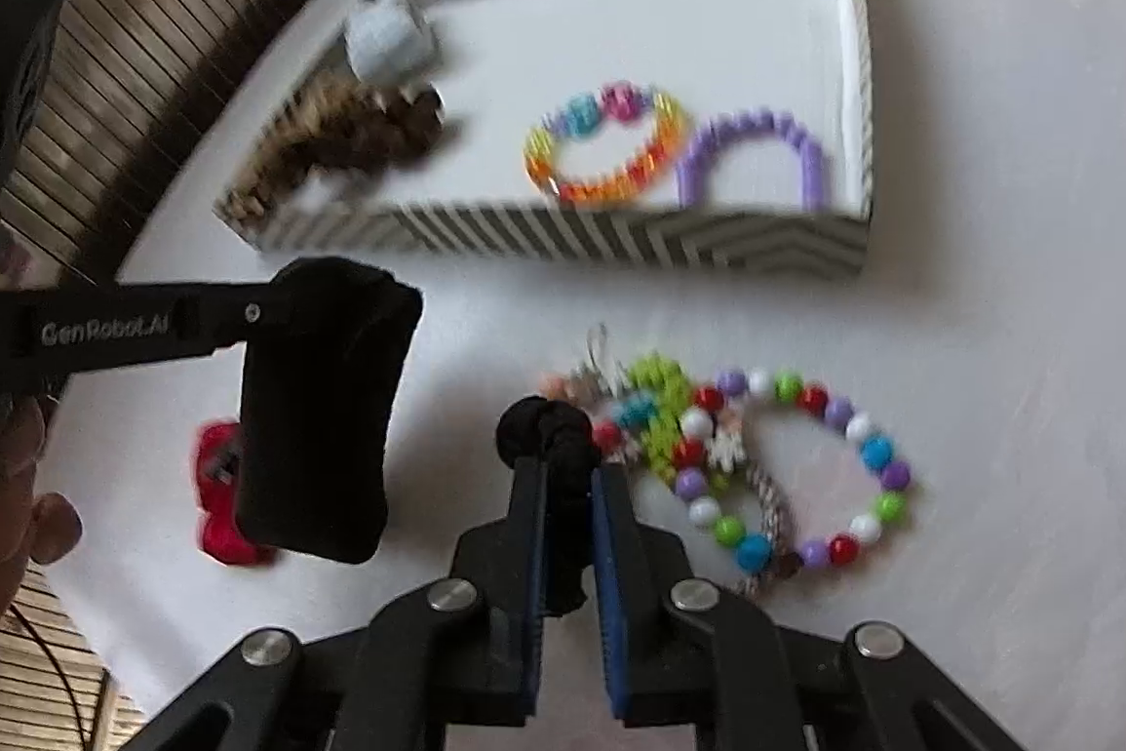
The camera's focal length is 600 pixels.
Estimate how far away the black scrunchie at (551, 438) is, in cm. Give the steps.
Real span ≈ 4.3 cm
Edge pixels: (531, 396), (584, 571)
Span in the image = √((584 - 531)² + (571 - 396)²) = 183 px
Distance from the camera = focal length · real span / span in the image = 600 · 4.3 / 183 = 14.1 cm
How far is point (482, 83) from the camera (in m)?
0.32
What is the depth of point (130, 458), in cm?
29.0
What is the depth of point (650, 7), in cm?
30.2
